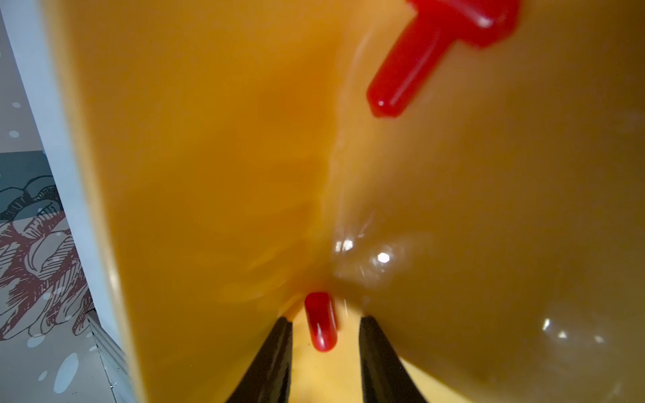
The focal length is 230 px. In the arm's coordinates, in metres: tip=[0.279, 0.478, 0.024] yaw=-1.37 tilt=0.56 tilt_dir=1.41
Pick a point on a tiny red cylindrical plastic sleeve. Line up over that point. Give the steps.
Tiny red cylindrical plastic sleeve: pixel (320, 323)
Spot straight below the gripper: (328, 322)
Error right in the image ≈ -0.003 m
Error up in the image ≈ -0.001 m
Image right, in the arm's axes = (cos(yaw), sin(yaw)) = (cos(-1.37), sin(-1.37)) = (0.199, -0.980)
Image up, in the arm's axes = (-sin(yaw), cos(yaw)) = (0.980, 0.199)
Move = error right · image right + error up · image up = -0.003 · (0.199, -0.980) + (-0.001) · (0.980, 0.199) = (-0.002, 0.003) m
New position = tip + move = (0.279, 0.478) + (-0.002, 0.003) = (0.277, 0.481) m
Length of the move = √((-0.002)² + 0.003²) = 0.004 m
Lined up already (within 0.02 m)? 0.004 < 0.02, so yes
